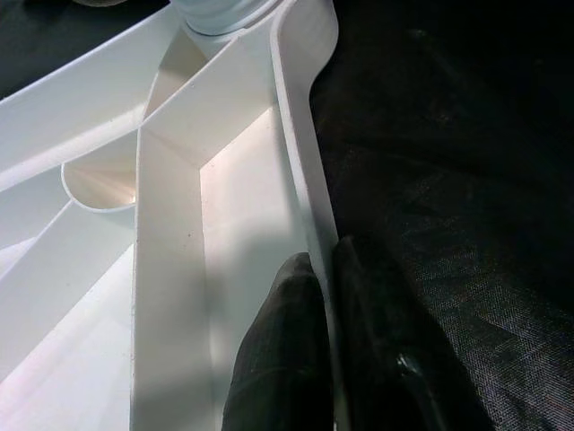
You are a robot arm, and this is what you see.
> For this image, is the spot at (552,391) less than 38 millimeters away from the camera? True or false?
false
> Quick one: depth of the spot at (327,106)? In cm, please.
approx. 14 centimeters
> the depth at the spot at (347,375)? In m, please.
approx. 0.07 meters
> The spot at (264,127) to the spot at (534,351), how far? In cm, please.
approx. 11 centimeters
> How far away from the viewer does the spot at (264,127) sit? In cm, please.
approx. 14 centimeters
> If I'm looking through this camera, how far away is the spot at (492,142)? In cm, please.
approx. 11 centimeters
